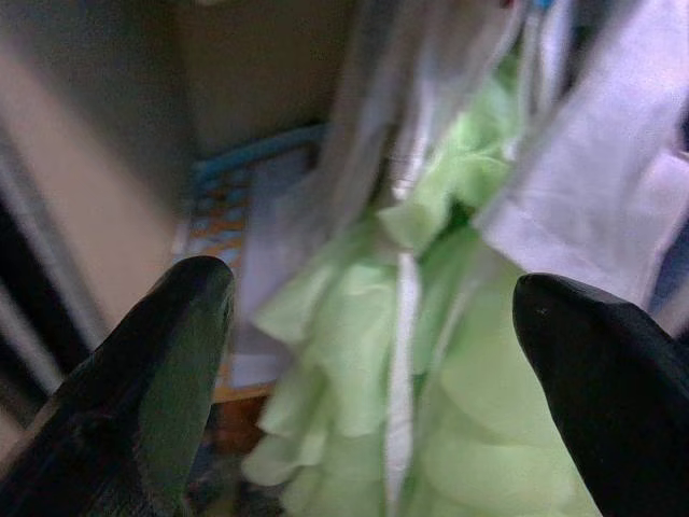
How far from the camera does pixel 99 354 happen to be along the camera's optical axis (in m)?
0.06

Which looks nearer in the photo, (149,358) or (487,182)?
(149,358)

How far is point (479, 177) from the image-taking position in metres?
0.25

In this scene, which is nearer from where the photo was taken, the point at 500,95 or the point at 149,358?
the point at 149,358

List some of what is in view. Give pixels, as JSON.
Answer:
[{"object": "green garment", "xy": [355, 354]}]

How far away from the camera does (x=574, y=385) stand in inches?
3.13

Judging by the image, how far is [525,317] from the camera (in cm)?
9.9

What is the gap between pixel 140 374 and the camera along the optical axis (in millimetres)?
61

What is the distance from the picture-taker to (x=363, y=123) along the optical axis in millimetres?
290

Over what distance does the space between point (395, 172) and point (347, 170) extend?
2.03 inches

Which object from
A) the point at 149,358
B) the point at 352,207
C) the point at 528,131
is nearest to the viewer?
the point at 149,358

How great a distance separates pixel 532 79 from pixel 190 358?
0.23 meters

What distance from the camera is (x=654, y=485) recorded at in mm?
61

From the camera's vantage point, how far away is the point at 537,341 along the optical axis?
0.09 metres

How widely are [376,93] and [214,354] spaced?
0.23 meters

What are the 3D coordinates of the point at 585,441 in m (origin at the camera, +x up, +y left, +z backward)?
(-0.032, -0.042, -0.077)

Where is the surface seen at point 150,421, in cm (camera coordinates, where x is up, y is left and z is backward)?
(-2.3, 2.8, -6.1)
